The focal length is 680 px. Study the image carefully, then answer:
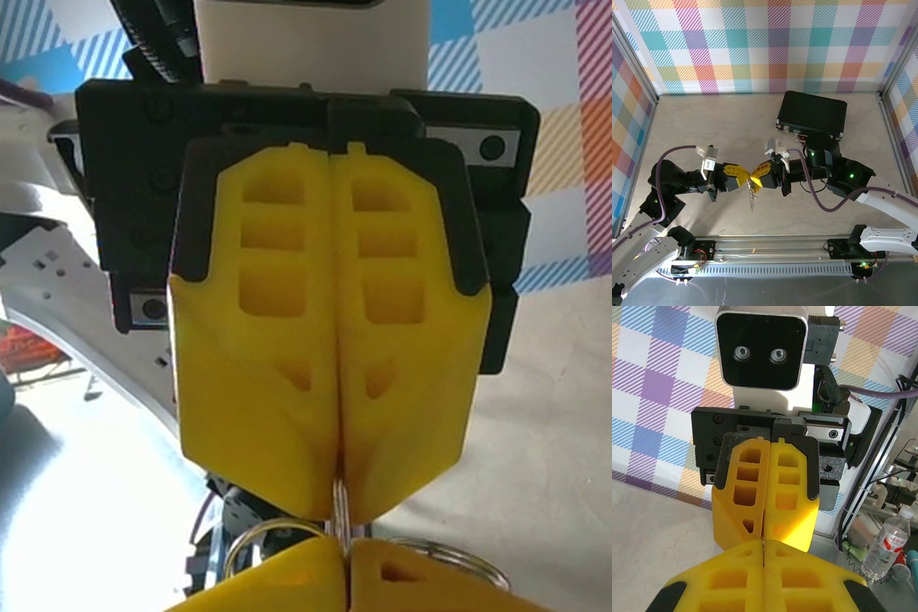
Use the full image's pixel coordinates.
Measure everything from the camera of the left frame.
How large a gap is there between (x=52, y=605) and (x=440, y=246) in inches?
22.05

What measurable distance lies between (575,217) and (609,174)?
5.5 centimetres

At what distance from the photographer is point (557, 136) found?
644 millimetres

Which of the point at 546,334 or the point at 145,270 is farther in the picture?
the point at 546,334

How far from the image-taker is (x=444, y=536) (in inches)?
19.44

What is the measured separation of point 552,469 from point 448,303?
1.511 feet

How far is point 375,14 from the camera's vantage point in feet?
0.47

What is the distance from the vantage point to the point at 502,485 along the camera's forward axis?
1.685 ft

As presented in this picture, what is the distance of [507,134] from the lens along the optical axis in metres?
0.15

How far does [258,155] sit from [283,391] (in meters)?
0.05

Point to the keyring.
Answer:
[454,554]

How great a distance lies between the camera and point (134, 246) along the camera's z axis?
0.508ft

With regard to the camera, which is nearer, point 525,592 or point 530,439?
point 525,592

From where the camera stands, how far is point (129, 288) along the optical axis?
0.541ft

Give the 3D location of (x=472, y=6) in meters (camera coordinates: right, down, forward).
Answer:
(0.142, -0.256, 0.575)

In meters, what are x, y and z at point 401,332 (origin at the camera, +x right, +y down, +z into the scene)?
(0.014, 0.004, 0.097)

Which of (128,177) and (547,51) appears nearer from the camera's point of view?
(128,177)

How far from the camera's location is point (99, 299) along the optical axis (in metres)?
0.44
